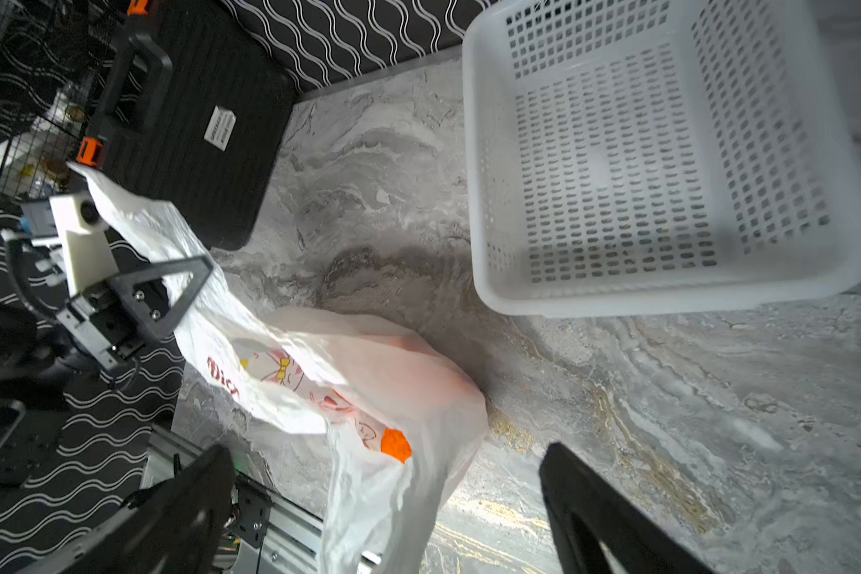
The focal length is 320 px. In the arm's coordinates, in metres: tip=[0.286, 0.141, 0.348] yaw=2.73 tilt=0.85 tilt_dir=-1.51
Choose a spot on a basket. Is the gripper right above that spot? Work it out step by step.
Basket: at (667, 176)
Spot straight below the gripper: (522, 398)
Offset right in the image ≈ 0.175 m
Offset up in the image ≈ 0.227 m
Image right, in the arm's axes = (cos(yaw), sin(yaw)) = (cos(2.73), sin(2.73)) = (-0.916, 0.400)
Image up, in the arm's axes = (-sin(yaw), cos(yaw)) = (-0.400, -0.916)
Move = offset right × image right + offset up × image up = 0.175 × (-0.916, 0.400) + 0.227 × (-0.400, -0.916) = (-0.251, -0.138) m
New position = tip + move = (0.286, 0.141) + (-0.251, -0.138) = (0.035, 0.003) m
Distance to move = √((-0.251)² + (-0.138)²) = 0.286 m
Lined up (within 0.02 m)? 0.286 ≥ 0.02, so no
